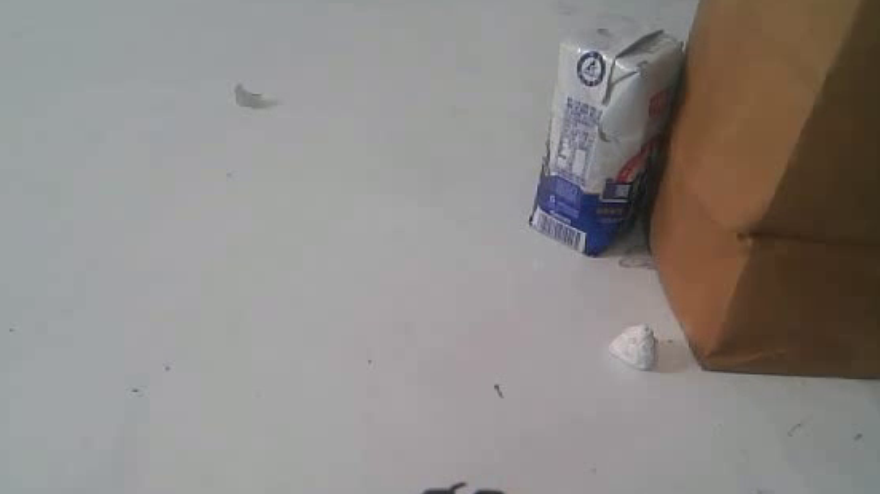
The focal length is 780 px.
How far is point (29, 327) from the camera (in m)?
0.33
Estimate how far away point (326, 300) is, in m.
0.36
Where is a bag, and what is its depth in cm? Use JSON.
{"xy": [823, 182], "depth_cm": 27.2}
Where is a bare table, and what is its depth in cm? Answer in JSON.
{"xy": [187, 309], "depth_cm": 34.6}
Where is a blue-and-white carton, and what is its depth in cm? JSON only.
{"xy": [603, 142], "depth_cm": 36.3}
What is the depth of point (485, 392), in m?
0.32
